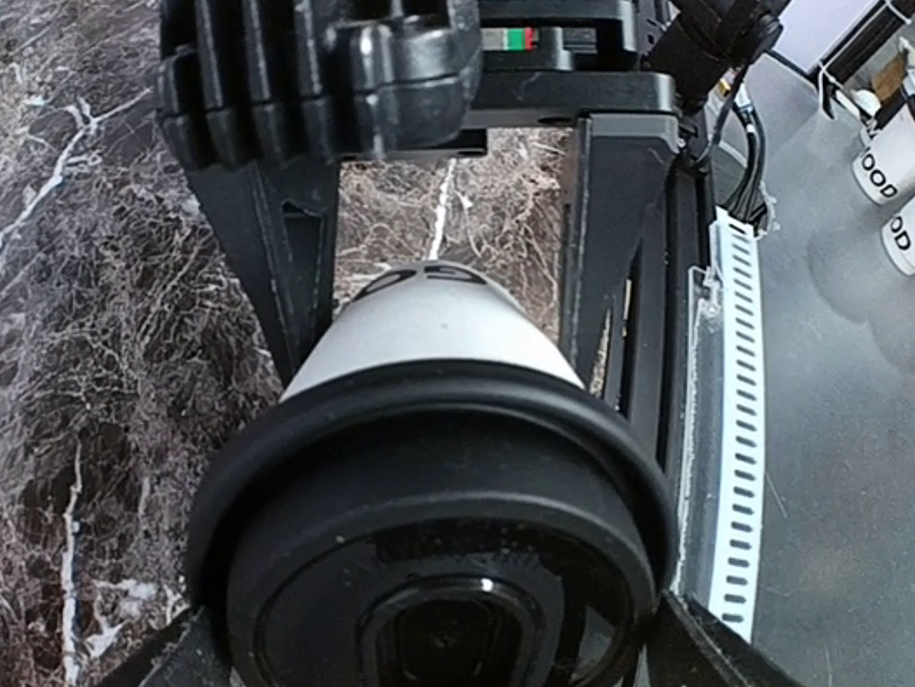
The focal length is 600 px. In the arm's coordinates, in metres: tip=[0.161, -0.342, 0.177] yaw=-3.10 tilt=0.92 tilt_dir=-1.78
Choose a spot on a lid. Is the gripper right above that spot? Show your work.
Lid: pixel (434, 585)
Where the gripper would land: (441, 640)
Offset right in the picture: about -0.008 m
Offset up in the picture: about 0.009 m
Picture right, in the arm's axes = (cos(yaw), sin(yaw)) = (cos(-3.10), sin(-3.10)) = (-0.999, -0.042)
Picture up, in the arm's axes = (-sin(yaw), cos(yaw)) = (0.042, -0.999)
Move = offset right * picture right + offset up * picture up = -0.008 * (-0.999, -0.042) + 0.009 * (0.042, -0.999) = (0.008, -0.009) m
New position = tip + move = (0.161, -0.342) + (0.008, -0.009) = (0.169, -0.351) m
Length of the move = sqrt(0.008^2 + (-0.009)^2) = 0.012 m
Lined up (within 0.02 m)? 0.012 < 0.02, so yes
